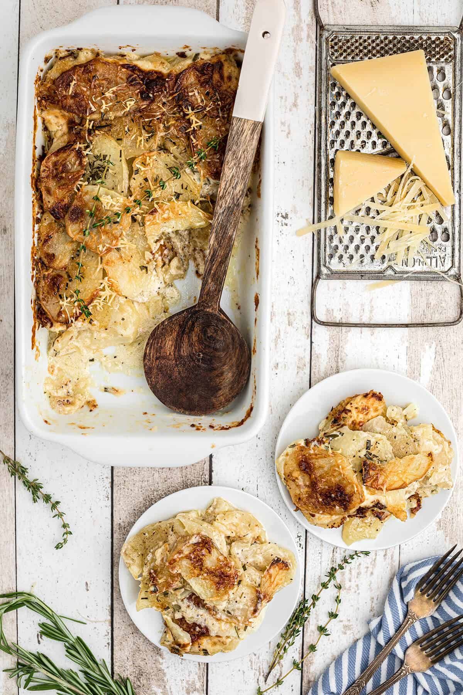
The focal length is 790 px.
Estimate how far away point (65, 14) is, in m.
0.681
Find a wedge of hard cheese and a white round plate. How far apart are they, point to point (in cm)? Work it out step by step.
Wedge of hard cheese: pixel (402, 112), depth ≈ 66.5 cm
White round plate: pixel (202, 502), depth ≈ 69.5 cm
Offset across the image ≈ 37.4 cm
Depth offset = 69.5 − 66.5 = 3.0 cm
Distance = √(offset across the image² + depth offset²) = √(37.4² + 3.0²) = 37.5 cm
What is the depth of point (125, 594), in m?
0.694
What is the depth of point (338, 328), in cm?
70.8
